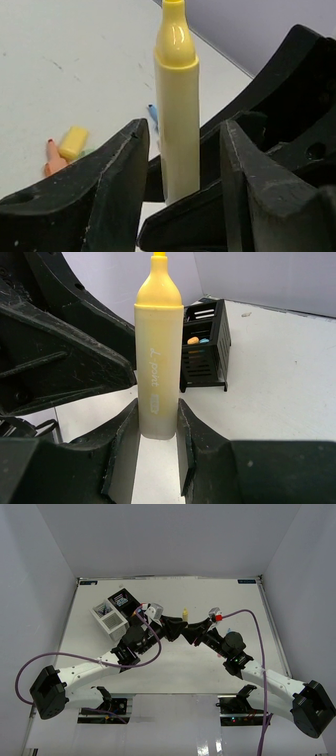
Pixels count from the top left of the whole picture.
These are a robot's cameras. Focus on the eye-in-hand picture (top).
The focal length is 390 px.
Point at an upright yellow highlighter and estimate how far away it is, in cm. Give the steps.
Position in the image: (175, 71)
Edge pixels: (157, 94), (198, 92)
Span in the image = sqrt((198 - 157)**2 + (94 - 92)**2) = 41 px
Actual span ~ 1.5 cm
Distance from the camera = focal length * actual span / span in the image = 390 * 1.5 / 41 = 14.3 cm
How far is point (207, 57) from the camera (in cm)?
69.9
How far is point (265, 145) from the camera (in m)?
0.20
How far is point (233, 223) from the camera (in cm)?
10.2
